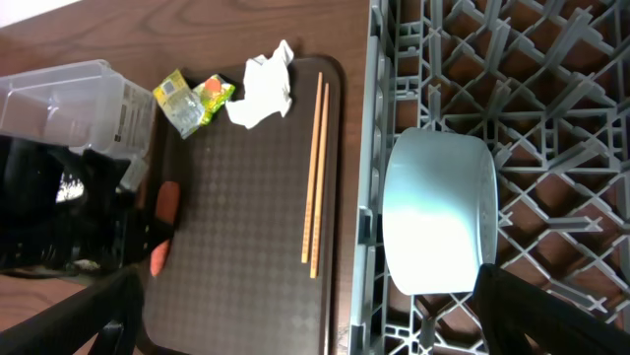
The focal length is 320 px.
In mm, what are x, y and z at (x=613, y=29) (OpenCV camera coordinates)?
(283, -137, 298)

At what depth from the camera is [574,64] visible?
310 millimetres

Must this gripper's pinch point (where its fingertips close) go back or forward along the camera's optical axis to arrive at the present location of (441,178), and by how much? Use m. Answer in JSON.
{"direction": "forward", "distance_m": 0.084}

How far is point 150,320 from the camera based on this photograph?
0.45 meters

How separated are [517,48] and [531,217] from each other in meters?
0.17

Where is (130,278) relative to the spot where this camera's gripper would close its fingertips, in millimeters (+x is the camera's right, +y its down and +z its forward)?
(-54, -4, 0)

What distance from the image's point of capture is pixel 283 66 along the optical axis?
0.41 meters

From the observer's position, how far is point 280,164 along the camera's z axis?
1.369 ft

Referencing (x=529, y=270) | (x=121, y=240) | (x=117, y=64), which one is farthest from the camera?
(x=117, y=64)

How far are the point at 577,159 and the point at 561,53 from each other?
0.322 feet

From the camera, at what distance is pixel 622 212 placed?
0.27 m

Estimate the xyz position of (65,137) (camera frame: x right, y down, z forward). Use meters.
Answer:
(-0.465, -0.072, 0.597)

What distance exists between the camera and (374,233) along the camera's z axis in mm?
292

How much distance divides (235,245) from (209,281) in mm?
64

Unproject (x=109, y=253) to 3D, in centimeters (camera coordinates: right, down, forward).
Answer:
(-22.4, 8.6, 35.1)

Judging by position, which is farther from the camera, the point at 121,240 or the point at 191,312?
the point at 191,312

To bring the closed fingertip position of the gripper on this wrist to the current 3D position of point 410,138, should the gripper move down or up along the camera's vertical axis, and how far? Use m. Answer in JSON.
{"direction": "up", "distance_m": 0.058}

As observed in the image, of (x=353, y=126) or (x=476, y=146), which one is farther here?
(x=353, y=126)

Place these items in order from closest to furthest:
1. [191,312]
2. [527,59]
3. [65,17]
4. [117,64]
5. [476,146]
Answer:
[476,146]
[527,59]
[191,312]
[117,64]
[65,17]

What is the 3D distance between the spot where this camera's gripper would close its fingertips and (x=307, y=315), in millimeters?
304

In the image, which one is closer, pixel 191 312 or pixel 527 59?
pixel 527 59

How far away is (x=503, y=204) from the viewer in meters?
0.31

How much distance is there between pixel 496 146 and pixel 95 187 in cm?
42.1

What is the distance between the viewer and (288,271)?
0.39m

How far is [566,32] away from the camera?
0.864 ft

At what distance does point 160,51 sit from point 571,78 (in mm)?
572

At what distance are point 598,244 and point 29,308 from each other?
2.699ft
